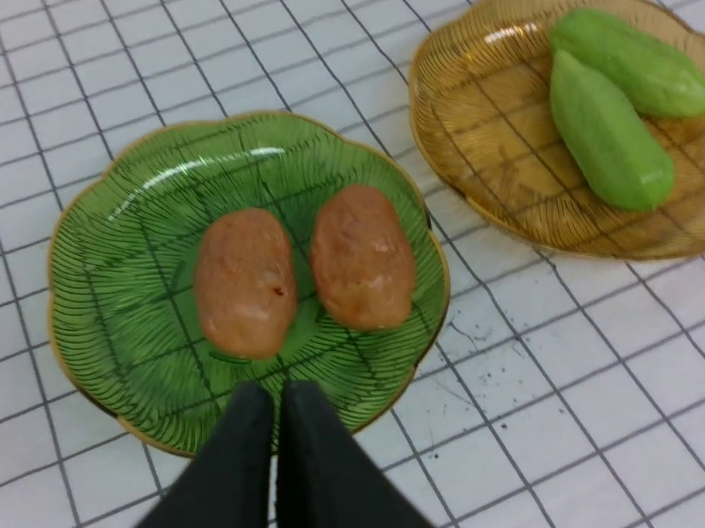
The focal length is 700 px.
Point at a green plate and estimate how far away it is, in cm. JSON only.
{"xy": [111, 295], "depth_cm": 46.0}
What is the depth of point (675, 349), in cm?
43.7
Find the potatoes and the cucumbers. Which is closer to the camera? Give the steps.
Potatoes: at (244, 281), depth ≈ 39.9 cm
Cucumbers: at (607, 134), depth ≈ 47.0 cm
Depths: 39.9 < 47.0
Closer to the camera: potatoes
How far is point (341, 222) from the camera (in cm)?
41.5
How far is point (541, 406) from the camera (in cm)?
41.9
